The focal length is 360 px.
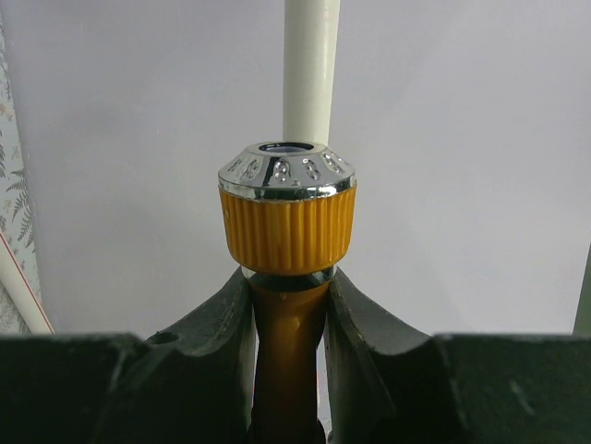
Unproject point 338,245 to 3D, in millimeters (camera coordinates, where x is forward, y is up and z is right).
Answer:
(109, -7, 13)

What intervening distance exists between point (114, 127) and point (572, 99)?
708mm

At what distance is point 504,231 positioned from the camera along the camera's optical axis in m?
0.612

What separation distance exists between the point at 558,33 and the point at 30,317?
900 millimetres

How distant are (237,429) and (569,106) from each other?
70.6cm

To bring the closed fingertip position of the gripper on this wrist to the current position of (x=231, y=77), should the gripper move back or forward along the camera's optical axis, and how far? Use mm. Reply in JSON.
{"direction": "forward", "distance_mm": 377}

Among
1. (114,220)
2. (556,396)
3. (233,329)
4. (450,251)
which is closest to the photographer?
(556,396)

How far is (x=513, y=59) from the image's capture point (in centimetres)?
54.6

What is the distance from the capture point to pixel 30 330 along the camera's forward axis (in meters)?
0.538

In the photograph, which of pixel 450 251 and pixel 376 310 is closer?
pixel 376 310

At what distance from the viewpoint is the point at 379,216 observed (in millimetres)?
591

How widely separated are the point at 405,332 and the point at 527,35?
64.5cm

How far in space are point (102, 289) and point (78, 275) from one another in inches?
1.62

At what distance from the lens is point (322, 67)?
0.558 feet

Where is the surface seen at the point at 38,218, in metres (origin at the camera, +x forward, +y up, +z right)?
(0.548, 0.007, -0.391)

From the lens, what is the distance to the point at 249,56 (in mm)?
521

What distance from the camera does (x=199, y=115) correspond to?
1.755 feet

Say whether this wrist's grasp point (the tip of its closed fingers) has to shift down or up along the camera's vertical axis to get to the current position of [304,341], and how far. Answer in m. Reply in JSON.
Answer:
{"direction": "down", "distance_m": 0.020}

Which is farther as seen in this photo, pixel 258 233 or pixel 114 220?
pixel 114 220

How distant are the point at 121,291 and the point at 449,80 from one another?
61.5 cm

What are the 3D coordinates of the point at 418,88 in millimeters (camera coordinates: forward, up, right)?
(547, 205, 190)

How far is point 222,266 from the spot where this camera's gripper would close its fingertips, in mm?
460

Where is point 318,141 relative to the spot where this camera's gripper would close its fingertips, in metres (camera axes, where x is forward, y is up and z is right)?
(0.038, 0.060, 0.015)

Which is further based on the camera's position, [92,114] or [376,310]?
[92,114]

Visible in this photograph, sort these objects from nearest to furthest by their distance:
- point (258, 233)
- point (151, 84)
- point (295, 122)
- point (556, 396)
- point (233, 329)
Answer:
point (556, 396) → point (233, 329) → point (258, 233) → point (295, 122) → point (151, 84)

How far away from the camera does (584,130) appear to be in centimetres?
58.2

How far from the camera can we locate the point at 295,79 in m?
0.173
